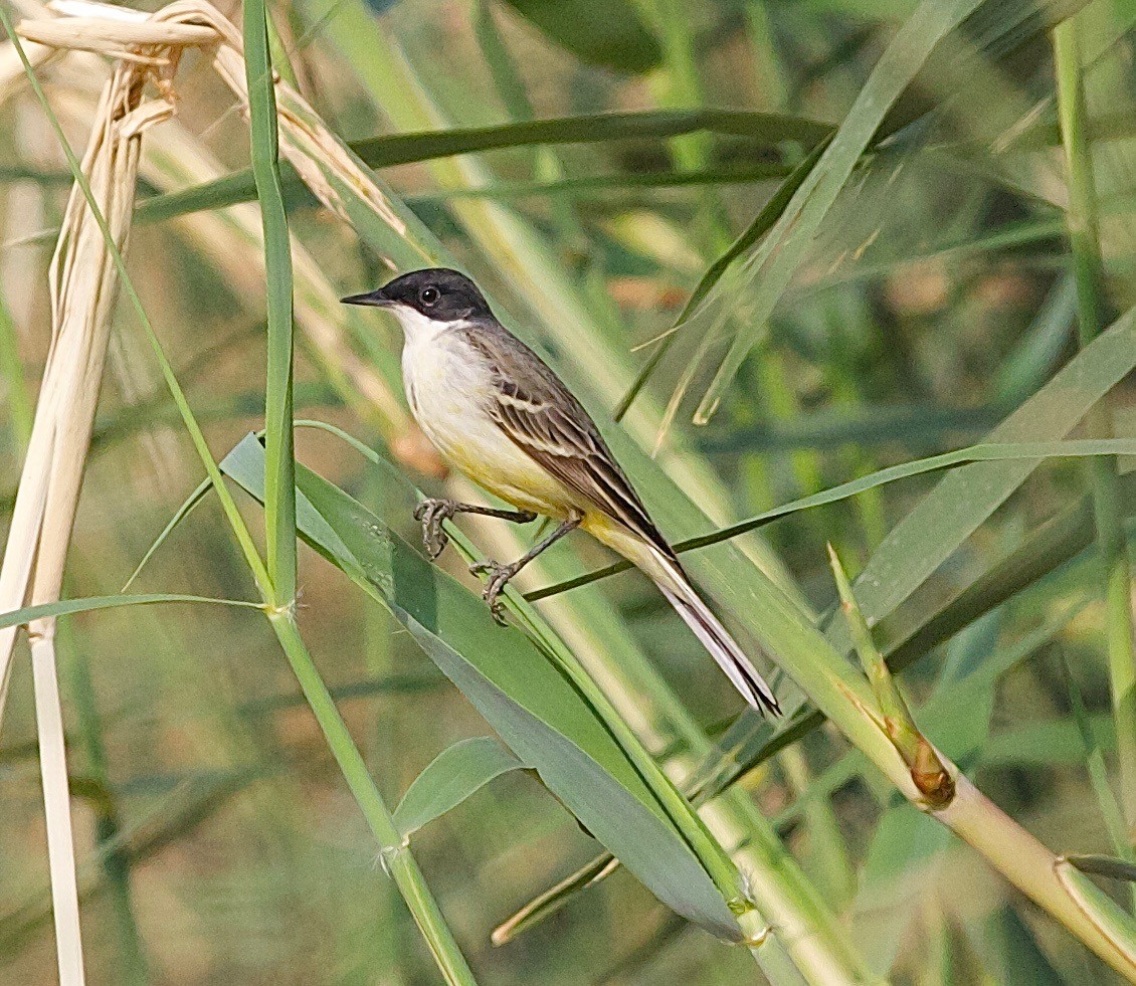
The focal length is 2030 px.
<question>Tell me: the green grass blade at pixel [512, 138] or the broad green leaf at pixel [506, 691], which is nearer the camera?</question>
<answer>the broad green leaf</answer>
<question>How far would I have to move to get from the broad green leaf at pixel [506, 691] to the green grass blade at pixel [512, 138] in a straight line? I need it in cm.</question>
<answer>approximately 17.5 centimetres</answer>
